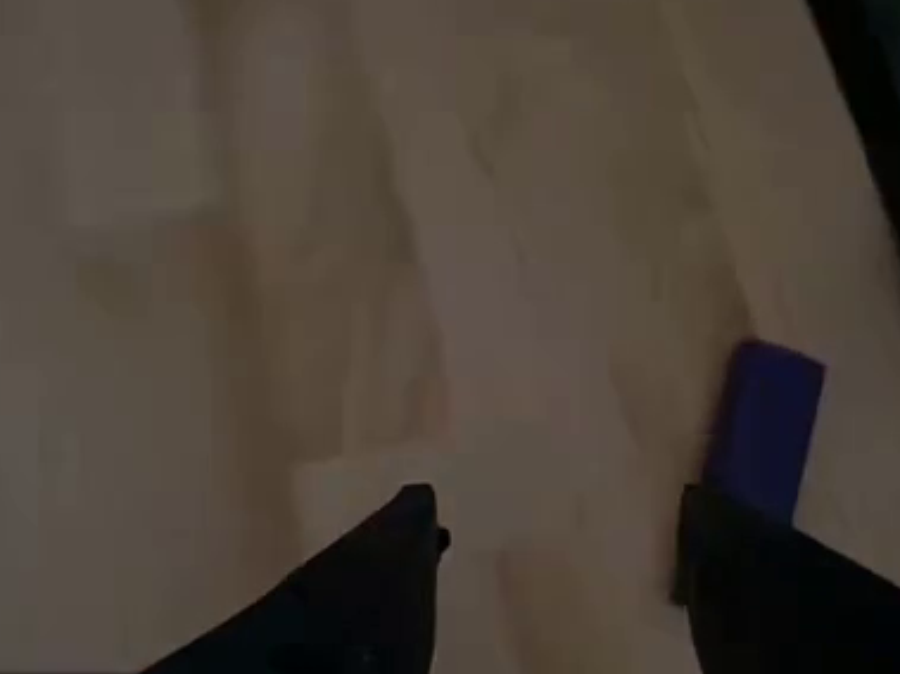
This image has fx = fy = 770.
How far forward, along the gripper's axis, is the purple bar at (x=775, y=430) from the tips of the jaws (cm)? 9.8 cm
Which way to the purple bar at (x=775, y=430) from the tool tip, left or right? Right
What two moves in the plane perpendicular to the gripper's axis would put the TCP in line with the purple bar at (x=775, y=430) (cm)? Right: 6.5 cm, down: 2.6 cm
